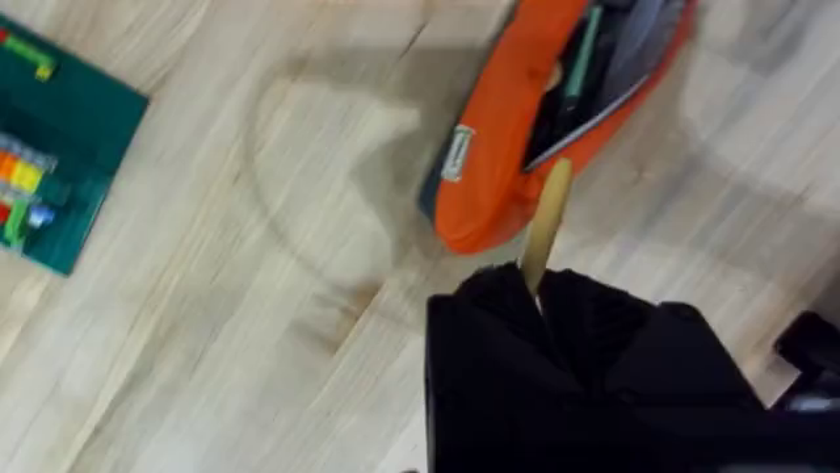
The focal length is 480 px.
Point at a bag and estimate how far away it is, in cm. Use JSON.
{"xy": [486, 145], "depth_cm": 30.6}
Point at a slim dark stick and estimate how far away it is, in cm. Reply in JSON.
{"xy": [579, 68], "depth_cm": 34.0}
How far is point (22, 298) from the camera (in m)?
0.39
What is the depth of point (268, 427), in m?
0.42
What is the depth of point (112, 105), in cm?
36.4
